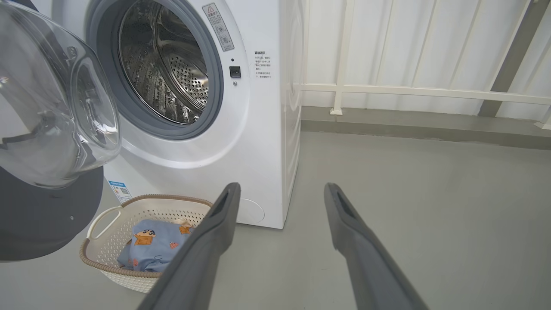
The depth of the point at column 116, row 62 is 0.508 meters.
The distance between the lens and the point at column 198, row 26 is 0.383 meters.
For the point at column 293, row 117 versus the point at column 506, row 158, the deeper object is the point at column 506, row 158.
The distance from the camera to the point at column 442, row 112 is 1.189 meters.
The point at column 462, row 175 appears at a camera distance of 0.827 meters.
